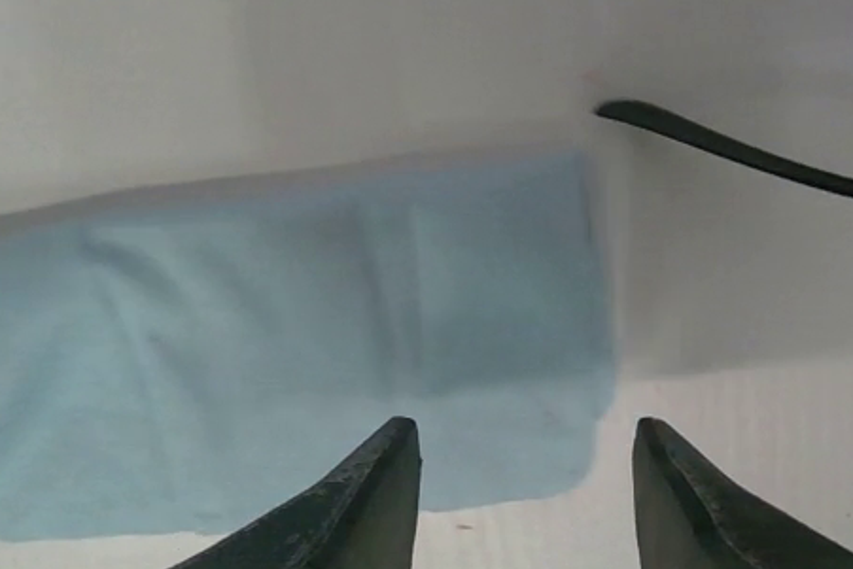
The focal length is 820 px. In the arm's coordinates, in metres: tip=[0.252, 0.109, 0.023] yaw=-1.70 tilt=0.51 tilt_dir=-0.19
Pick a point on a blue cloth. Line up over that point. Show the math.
Blue cloth: pixel (129, 365)
Where the gripper would land: (522, 392)
Error right in the image ≈ -0.078 m
Error up in the image ≈ 0.007 m
Image right, in the arm's axes = (cos(yaw), sin(yaw)) = (cos(-1.70), sin(-1.70)) = (-0.129, -0.992)
Image up, in the arm's axes = (-sin(yaw), cos(yaw)) = (0.992, -0.129)
Move = error right × image right + error up × image up = -0.078 × (-0.129, -0.992) + 0.007 × (0.992, -0.129) = (0.017, 0.076) m
Target = tip + move = (0.252, 0.109) + (0.017, 0.076) = (0.269, 0.185) m
Length of the move = √(0.017² + 0.076²) = 0.078 m
Lined up before the move (within 0.02 m)? 0.078 ≥ 0.02, so no
